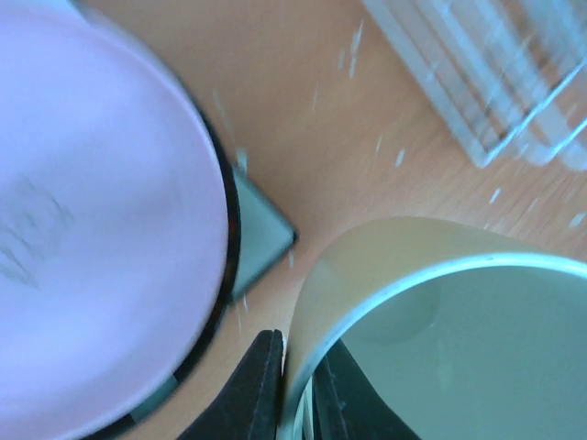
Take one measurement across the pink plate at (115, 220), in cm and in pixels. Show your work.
True size ≈ 17.6 cm
Edges: (113, 37), (113, 421)
Size in pixels = 421 - 37 = 384 px
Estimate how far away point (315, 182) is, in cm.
24.2
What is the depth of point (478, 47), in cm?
26.7
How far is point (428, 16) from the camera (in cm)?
26.0
